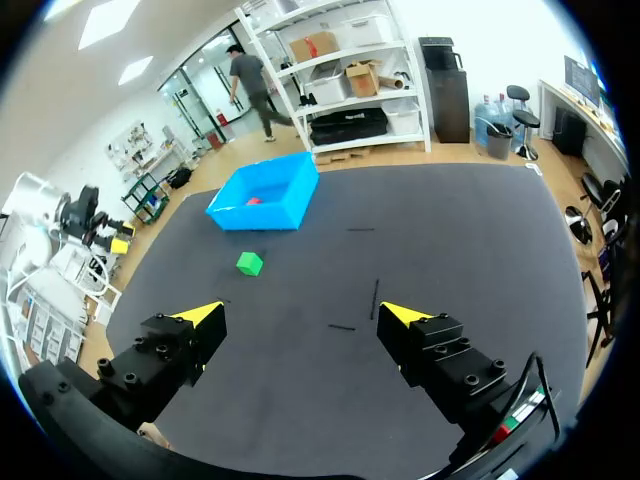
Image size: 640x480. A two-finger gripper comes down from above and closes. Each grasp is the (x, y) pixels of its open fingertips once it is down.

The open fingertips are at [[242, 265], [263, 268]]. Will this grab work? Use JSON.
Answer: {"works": true}

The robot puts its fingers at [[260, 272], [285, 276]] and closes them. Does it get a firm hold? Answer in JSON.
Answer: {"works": false, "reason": "misses"}

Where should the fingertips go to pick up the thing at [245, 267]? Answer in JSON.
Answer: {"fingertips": [[238, 279], [261, 251]]}

